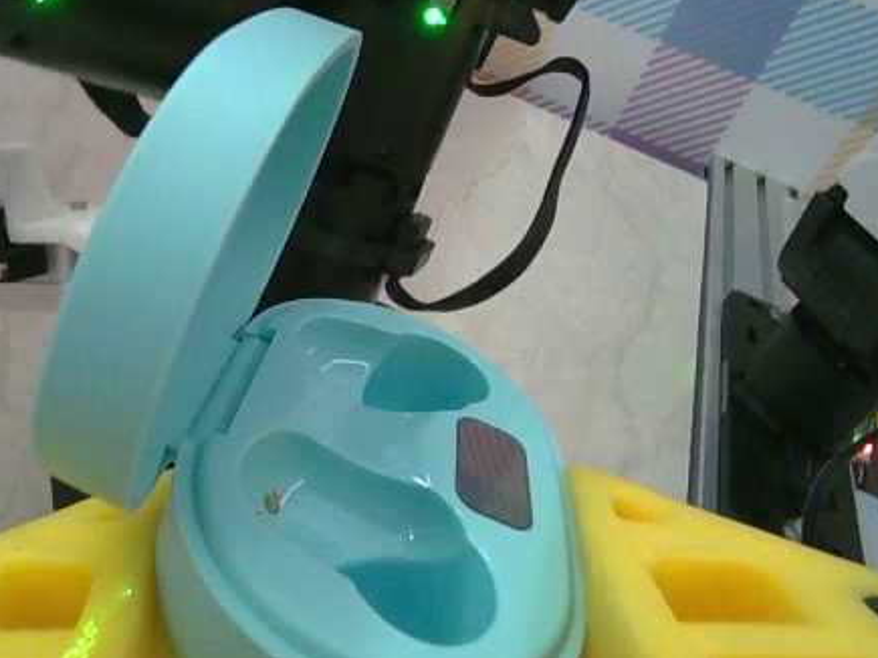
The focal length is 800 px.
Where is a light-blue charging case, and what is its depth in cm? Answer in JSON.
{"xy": [366, 541], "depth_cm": 7.3}
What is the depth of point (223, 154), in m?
0.06
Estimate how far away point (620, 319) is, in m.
0.49
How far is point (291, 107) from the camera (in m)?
0.07
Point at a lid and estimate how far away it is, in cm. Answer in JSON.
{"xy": [190, 233], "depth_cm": 5.9}
